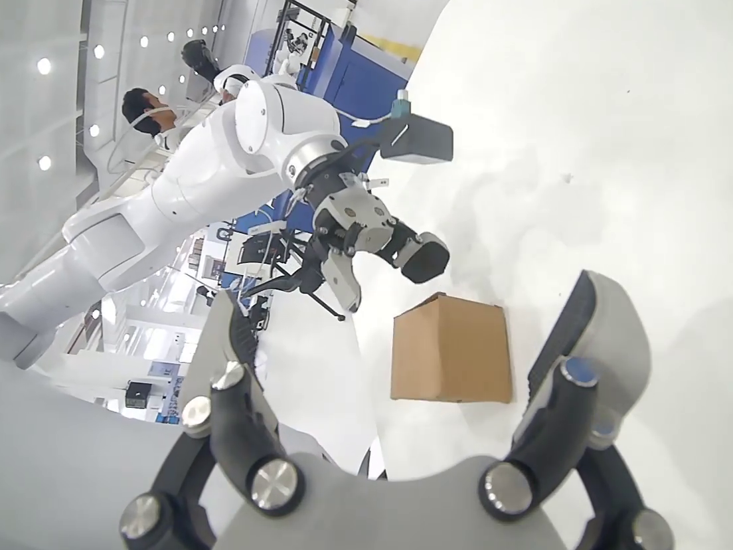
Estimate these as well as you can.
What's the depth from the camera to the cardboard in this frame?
10.6 in

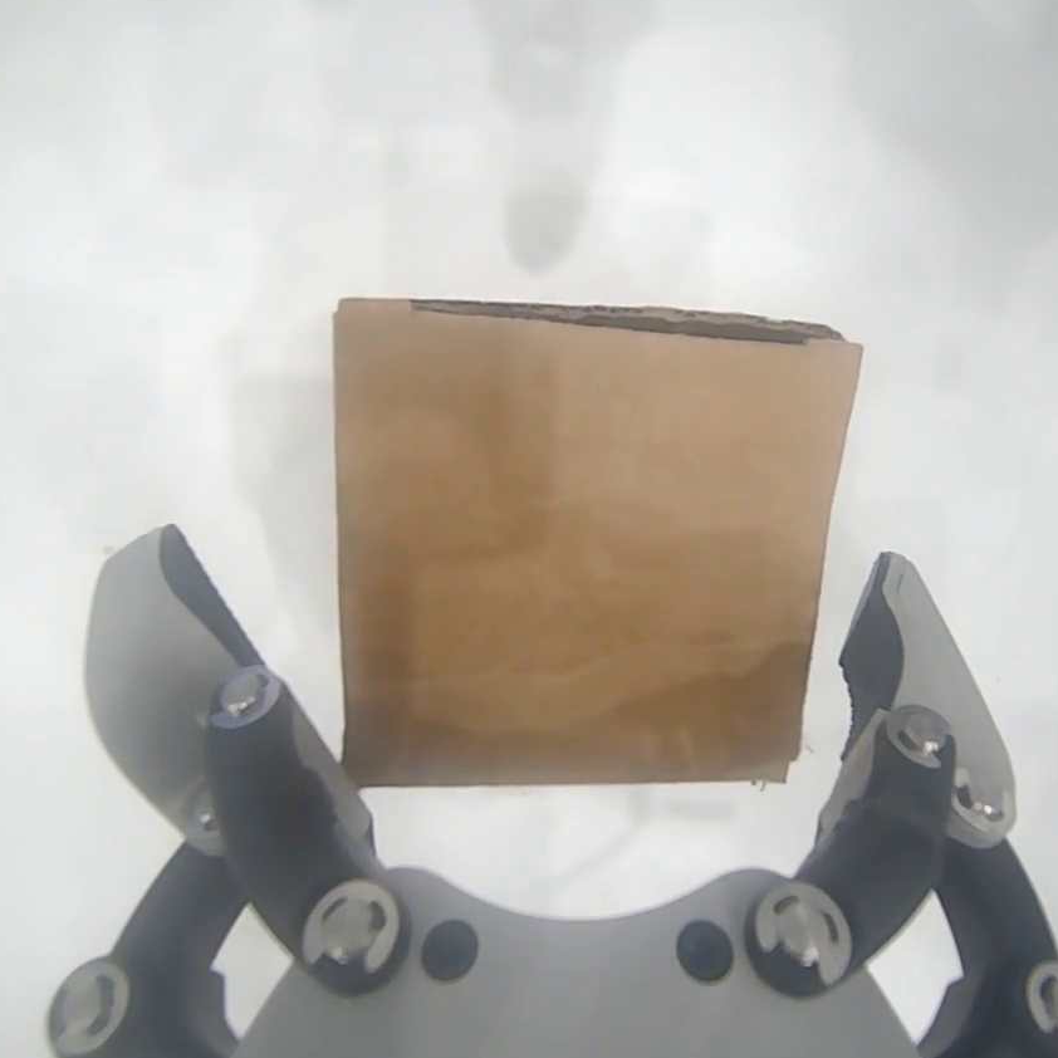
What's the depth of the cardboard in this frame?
3.7 in

